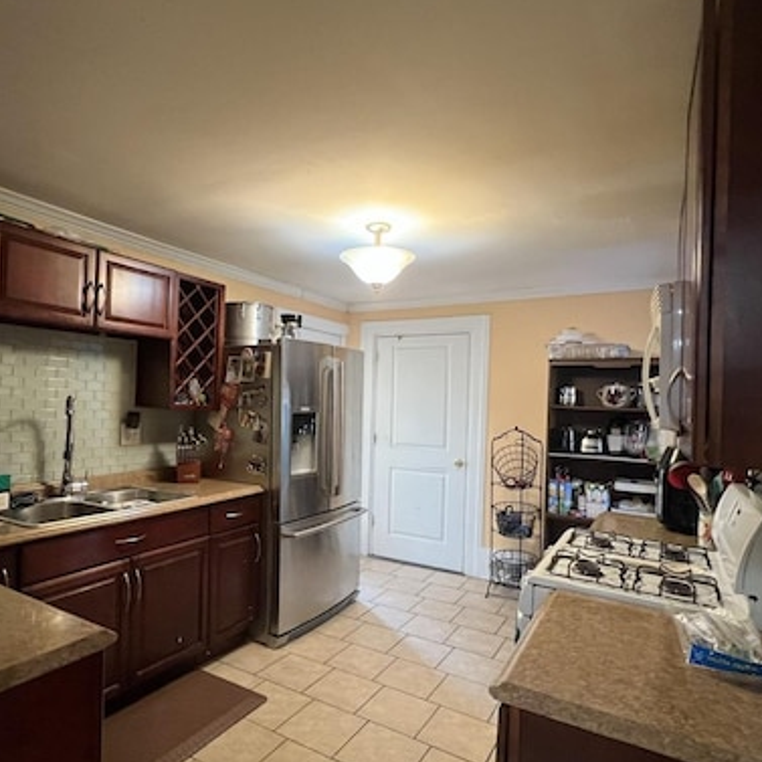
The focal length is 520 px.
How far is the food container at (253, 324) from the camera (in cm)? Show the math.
Edge pixels: (225, 324), (276, 324)
Actual size: about 32.0 cm
Apparent size = 276 - 225 = 51 px
Distance from the camera = focal length * actual size / apparent size = 520 * 32.0 / 51 = 326.3 cm
